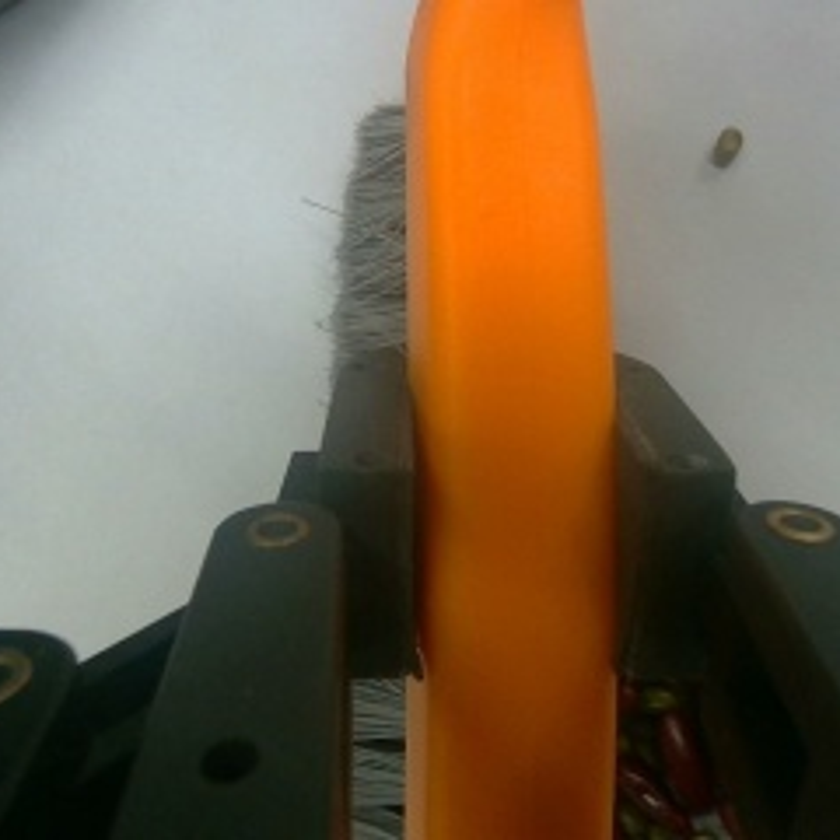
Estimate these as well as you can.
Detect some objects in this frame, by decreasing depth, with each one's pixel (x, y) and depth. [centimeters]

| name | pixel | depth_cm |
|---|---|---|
| brown bean | [729, 141] | 13.0 |
| red bean | [638, 789] | 12.1 |
| red bean | [684, 764] | 11.8 |

